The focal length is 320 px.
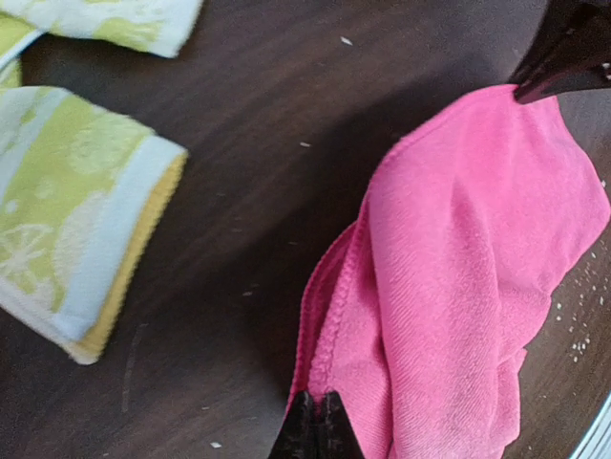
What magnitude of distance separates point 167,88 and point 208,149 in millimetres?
47

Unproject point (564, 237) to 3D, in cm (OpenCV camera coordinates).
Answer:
(18.8, -0.1, 19.1)

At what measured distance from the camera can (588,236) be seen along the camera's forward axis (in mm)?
196

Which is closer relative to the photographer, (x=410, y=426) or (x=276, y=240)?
(x=410, y=426)

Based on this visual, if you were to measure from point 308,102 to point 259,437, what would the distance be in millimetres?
187

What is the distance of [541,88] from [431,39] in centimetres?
9.0

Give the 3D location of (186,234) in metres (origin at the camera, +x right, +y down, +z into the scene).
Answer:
(-0.063, -0.002, 0.152)

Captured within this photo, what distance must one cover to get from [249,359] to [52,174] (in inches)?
5.75

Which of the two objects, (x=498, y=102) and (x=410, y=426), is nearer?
(x=410, y=426)

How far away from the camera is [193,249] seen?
0.152 m

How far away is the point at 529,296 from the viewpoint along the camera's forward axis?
173mm

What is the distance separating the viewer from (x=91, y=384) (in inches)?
5.33

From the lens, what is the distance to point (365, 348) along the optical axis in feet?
0.428

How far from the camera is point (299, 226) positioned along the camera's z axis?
16.3 centimetres

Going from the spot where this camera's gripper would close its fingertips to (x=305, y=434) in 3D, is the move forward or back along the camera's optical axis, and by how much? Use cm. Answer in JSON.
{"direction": "back", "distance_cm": 2.4}

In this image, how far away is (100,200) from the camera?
5.27 inches

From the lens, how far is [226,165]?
0.158 meters

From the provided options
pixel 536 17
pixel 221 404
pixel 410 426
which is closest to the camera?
pixel 410 426

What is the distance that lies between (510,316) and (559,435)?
0.169 metres

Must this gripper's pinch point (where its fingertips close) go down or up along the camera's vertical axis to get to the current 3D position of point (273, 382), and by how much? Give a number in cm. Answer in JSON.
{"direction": "down", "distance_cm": 2.1}

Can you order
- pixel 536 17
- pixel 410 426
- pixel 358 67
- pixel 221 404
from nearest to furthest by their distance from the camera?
1. pixel 410 426
2. pixel 221 404
3. pixel 358 67
4. pixel 536 17

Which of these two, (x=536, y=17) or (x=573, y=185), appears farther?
(x=536, y=17)

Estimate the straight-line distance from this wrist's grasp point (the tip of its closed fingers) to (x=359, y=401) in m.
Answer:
0.041

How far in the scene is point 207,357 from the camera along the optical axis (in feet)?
0.491

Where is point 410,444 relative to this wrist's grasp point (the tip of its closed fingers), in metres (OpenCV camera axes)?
(0.042, 0.037, 0.024)

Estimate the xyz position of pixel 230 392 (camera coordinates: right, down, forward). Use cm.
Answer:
(-4.3, 7.9, 15.0)

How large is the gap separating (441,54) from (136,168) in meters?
0.208
